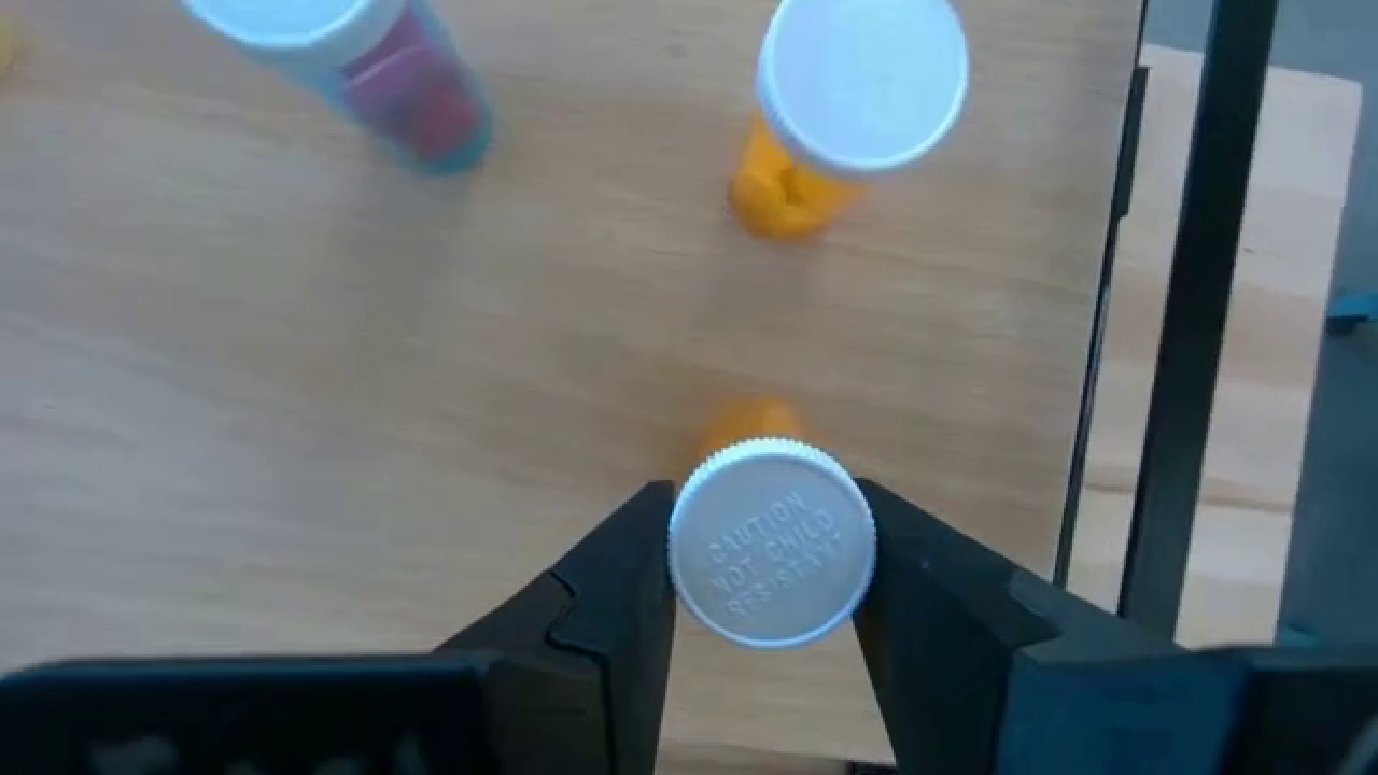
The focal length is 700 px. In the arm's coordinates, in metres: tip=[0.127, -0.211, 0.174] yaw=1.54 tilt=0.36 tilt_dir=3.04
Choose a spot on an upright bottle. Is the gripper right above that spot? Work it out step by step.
Upright bottle: at (774, 545)
Where the gripper would land: (769, 507)
Offset right in the picture ≈ -0.002 m
Offset up in the picture ≈ -0.001 m
Picture right, in the arm's axes = (cos(yaw), sin(yaw)) = (cos(1.54), sin(1.54)) = (0.031, 1.000)
Picture up, in the arm's axes = (-sin(yaw), cos(yaw)) = (-1.000, 0.031)
Move = offset right × picture right + offset up × picture up = -0.002 × (0.031, 1.000) + (-0.001) × (-1.000, 0.031) = (0.001, -0.002) m
New position = tip + move = (0.127, -0.211) + (0.001, -0.002) = (0.128, -0.213) m
Length of the move = √(0.001² + (-0.002)²) = 0.002 m
Lined up (within 0.02 m)? 0.002 < 0.02, so yes
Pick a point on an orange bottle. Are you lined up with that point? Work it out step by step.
Orange bottle: at (830, 117)
Where the gripper would land: (769, 507)
Offset right in the picture ≈ 0.004 m
Offset up in the picture ≈ 0.052 m
Picture right, in the arm's axes = (cos(yaw), sin(yaw)) = (cos(1.54), sin(1.54)) = (0.031, 1.000)
Picture up, in the arm's axes = (-sin(yaw), cos(yaw)) = (-1.000, 0.031)
Move = offset right × picture right + offset up × picture up = 0.004 × (0.031, 1.000) + 0.052 × (-1.000, 0.031) = (-0.052, 0.006) m
New position = tip + move = (0.127, -0.211) + (-0.052, 0.006) = (0.075, -0.205) m
Length of the move = √((-0.052)² + 0.006²) = 0.052 m
Lined up (within 0.02 m)? 0.052 ≥ 0.02, so no
